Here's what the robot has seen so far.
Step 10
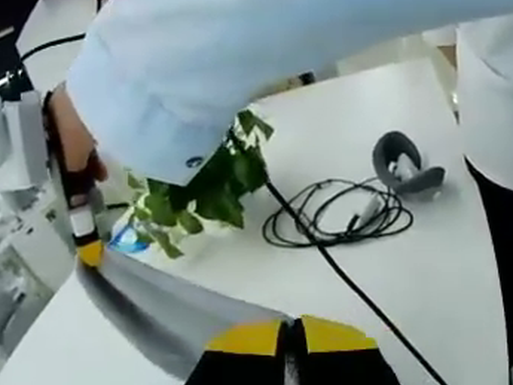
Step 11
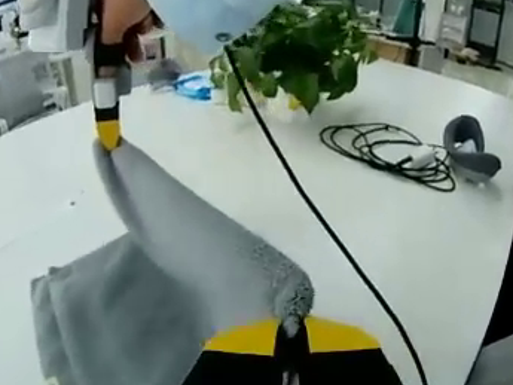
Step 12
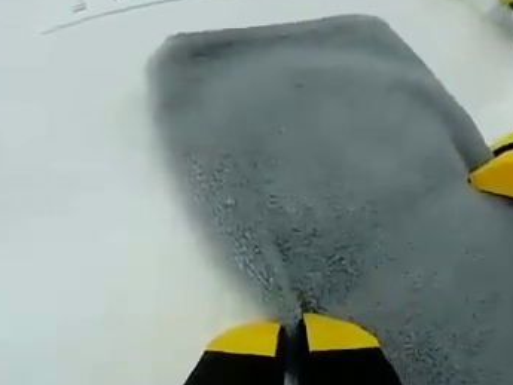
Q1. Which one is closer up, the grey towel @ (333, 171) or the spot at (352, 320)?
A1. spot at (352, 320)

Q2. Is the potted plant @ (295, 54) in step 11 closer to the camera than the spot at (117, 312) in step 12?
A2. no

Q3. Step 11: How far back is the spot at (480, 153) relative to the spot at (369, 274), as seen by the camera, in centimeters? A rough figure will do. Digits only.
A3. 11

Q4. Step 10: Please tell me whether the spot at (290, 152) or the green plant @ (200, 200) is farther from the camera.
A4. spot at (290, 152)

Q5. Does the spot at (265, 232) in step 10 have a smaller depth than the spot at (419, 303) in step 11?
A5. no

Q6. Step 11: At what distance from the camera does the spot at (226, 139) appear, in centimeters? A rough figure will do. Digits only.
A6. 70

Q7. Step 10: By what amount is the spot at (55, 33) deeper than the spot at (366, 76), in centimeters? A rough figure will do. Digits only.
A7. 90

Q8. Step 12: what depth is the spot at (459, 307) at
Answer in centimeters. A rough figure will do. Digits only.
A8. 12

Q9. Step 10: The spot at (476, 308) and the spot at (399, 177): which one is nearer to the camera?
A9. spot at (476, 308)

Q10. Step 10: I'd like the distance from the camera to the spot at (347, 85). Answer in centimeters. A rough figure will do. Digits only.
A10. 136

